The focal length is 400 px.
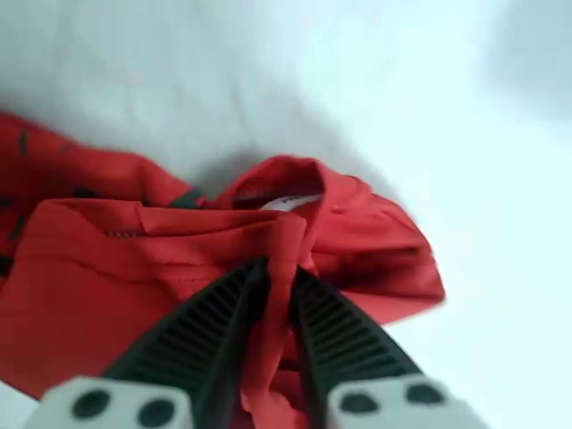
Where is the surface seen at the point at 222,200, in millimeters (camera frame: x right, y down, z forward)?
(-24, -5, 136)

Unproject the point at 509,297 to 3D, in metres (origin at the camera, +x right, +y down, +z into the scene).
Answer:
(0.086, 0.033, 0.161)

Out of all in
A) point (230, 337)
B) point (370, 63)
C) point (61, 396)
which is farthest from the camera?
point (370, 63)

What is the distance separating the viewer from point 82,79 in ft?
0.41

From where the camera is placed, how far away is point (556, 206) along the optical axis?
0.14m

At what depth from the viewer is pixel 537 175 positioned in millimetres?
134

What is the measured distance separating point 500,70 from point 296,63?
0.06m

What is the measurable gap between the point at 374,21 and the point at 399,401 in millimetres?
96

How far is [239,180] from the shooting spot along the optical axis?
0.428 feet

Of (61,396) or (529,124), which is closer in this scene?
(61,396)

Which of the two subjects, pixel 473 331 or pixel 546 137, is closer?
pixel 546 137

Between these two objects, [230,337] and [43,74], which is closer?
[230,337]

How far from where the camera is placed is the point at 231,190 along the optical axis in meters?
0.13

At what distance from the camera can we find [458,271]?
157 millimetres

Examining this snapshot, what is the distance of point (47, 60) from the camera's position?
0.12 m

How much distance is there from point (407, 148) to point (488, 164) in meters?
0.03

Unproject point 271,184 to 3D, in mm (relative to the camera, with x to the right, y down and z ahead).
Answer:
(-8, -10, 132)

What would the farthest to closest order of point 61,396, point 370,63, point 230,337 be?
point 370,63 > point 230,337 > point 61,396

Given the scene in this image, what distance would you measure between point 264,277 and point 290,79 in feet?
0.20

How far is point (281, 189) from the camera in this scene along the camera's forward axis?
0.13m

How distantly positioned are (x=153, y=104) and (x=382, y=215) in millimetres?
83

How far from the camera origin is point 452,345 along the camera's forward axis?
177 millimetres
